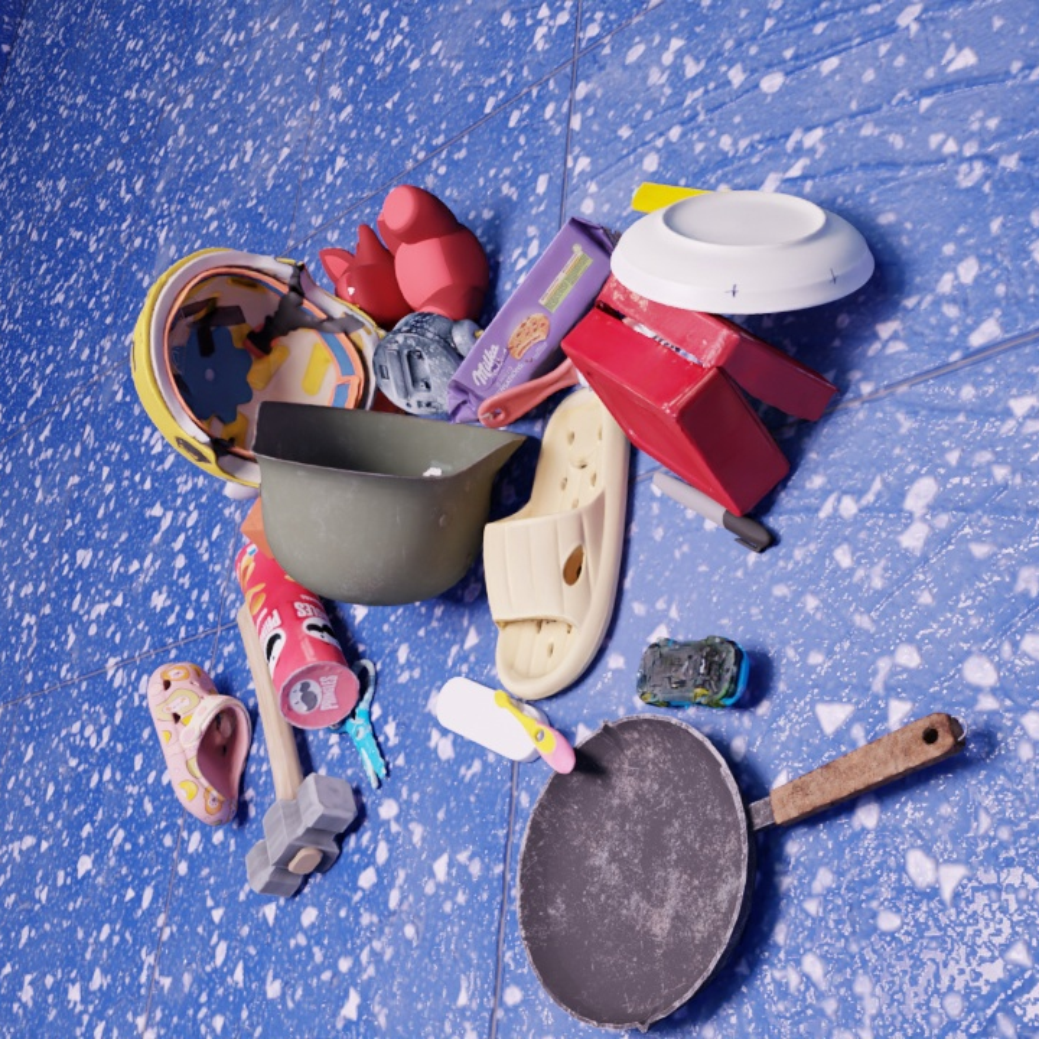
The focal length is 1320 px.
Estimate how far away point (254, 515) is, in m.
1.261
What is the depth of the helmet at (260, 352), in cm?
121.9
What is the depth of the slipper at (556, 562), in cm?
103.1
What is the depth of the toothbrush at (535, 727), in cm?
97.1
